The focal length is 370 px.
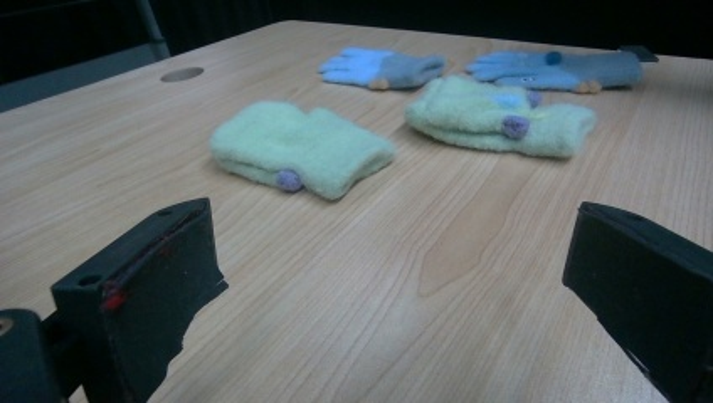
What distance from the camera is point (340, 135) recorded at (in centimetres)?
23.4

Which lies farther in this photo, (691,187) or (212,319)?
(691,187)

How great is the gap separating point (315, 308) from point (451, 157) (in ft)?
0.45

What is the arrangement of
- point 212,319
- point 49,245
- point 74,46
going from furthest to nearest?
point 74,46
point 49,245
point 212,319

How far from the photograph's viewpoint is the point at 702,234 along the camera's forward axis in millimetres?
170

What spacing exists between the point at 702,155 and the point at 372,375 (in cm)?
23.8

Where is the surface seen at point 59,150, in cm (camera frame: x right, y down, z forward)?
(-24.4, -4.2, 29.7)

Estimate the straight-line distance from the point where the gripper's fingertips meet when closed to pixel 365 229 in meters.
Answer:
0.08

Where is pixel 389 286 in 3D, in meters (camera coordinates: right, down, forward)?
(0.014, 0.037, 0.161)

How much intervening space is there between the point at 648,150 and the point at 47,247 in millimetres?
360

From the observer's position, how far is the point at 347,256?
0.582 ft

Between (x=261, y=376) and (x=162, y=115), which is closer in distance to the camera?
(x=261, y=376)

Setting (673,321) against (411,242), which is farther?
(411,242)

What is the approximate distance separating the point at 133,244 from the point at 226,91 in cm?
33.6

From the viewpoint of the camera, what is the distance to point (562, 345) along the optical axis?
0.13m

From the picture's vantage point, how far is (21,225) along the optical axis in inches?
8.65

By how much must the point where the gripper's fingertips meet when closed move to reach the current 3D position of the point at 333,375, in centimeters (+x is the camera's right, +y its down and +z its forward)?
(-1.8, 5.5, 1.8)

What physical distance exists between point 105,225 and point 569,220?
0.26 metres

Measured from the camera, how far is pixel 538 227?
182mm

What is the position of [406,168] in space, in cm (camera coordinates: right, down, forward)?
(3.1, -2.1, 23.2)

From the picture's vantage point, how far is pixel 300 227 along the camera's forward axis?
7.76 inches

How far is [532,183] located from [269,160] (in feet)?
0.51

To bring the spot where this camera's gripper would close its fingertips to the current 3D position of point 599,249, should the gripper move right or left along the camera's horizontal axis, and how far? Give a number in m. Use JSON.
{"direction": "right", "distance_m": 0.044}

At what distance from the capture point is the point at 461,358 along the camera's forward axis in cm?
13.3

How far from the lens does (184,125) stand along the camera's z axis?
31.5 cm

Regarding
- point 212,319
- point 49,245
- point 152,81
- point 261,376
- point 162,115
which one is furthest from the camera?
point 152,81

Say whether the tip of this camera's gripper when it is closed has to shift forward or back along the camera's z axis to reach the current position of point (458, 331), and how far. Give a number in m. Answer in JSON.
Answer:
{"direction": "forward", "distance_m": 0.028}
